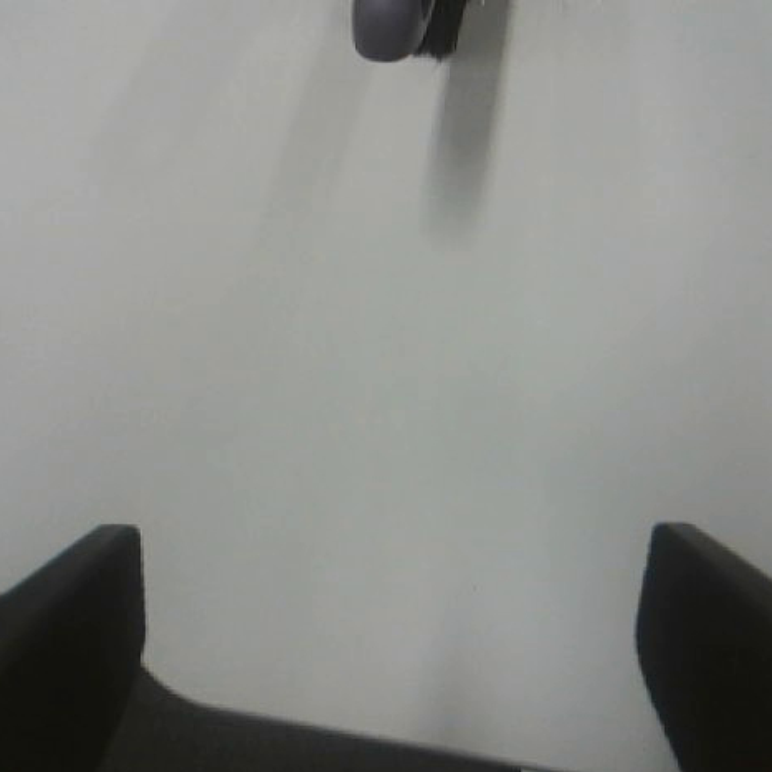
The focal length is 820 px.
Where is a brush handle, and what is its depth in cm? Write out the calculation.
Pixel: (389, 28)
Endpoints: (354, 31), (425, 31)
Size in the image = 425 - 354 = 71 px
True size ~ 2.6 cm
Depth = focal length * true size / size in the image = 820 * 2.6 / 71 = 30.0 cm
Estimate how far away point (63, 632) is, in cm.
9.3
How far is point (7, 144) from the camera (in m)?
0.425
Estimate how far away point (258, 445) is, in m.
0.352
